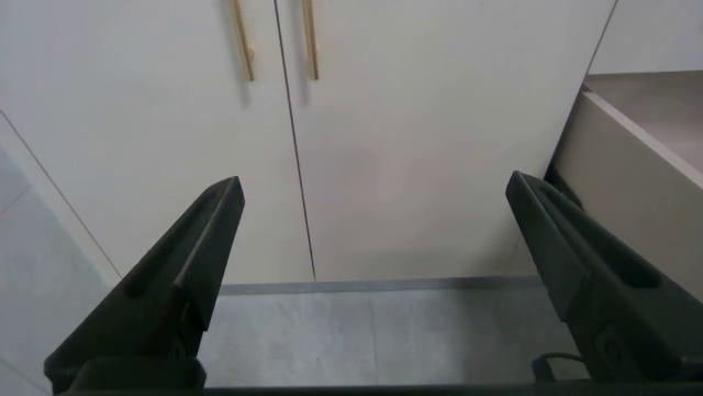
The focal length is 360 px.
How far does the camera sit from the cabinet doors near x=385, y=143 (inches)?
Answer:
About 20.3 in from the camera.
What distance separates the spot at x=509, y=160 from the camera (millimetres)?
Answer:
Estimated at 542 mm.
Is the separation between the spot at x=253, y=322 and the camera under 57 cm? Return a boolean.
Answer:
False
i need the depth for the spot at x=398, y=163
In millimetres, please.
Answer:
About 537 mm.
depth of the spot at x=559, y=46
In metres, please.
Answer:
About 0.434 m from the camera.
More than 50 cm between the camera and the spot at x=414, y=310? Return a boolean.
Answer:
True
